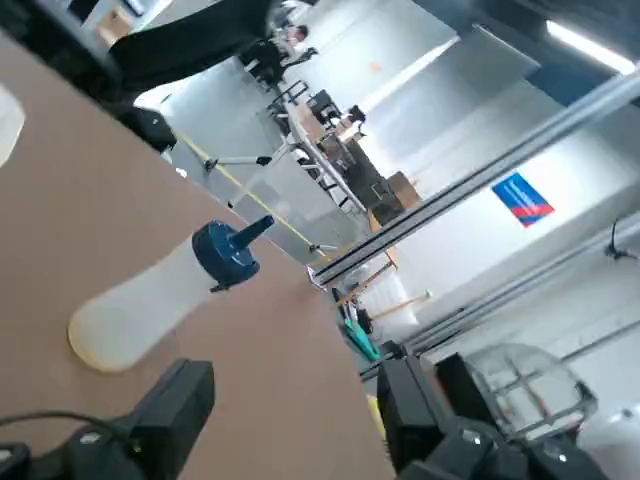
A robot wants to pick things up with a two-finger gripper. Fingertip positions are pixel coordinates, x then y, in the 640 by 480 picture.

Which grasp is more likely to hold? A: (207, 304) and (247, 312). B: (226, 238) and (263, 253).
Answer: B

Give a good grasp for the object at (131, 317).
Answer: [[234, 219], [258, 258]]

